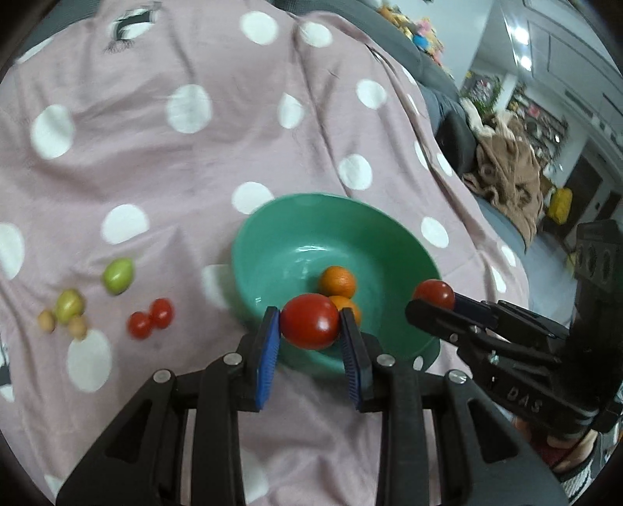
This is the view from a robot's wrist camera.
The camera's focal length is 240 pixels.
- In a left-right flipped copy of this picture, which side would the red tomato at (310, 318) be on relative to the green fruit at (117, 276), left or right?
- Left
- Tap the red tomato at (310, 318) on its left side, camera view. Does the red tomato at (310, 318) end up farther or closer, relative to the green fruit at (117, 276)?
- Farther
